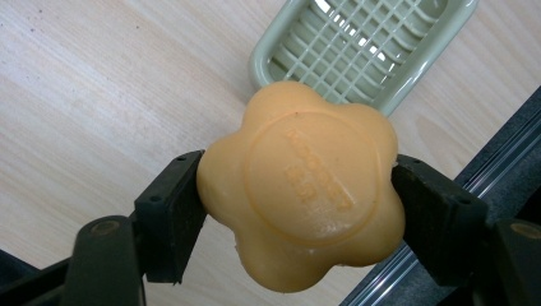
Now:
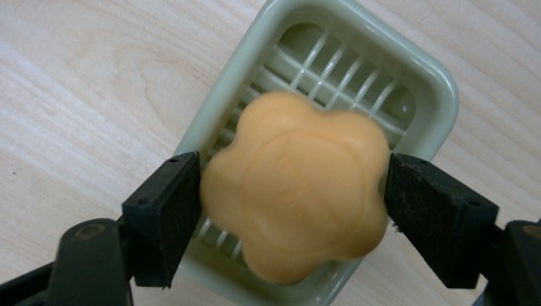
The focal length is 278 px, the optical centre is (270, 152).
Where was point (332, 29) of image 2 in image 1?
out of view
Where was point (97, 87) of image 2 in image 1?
out of view
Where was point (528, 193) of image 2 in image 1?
[508, 88]
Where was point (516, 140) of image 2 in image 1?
[507, 45]
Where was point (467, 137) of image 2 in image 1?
[474, 37]
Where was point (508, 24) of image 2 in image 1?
out of view
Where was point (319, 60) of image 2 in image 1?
out of view
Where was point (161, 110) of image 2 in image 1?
out of view
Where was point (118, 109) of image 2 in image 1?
out of view
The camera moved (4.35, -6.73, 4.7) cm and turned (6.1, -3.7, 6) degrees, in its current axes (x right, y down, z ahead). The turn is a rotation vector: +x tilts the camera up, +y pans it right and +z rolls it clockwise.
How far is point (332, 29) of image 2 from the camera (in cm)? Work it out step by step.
Match in image 1: out of view, so can't triangulate
Estimated depth ≈ 11.3 cm
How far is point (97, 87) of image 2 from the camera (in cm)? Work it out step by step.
Match in image 1: out of view, so can't triangulate
Estimated depth ≈ 13.1 cm
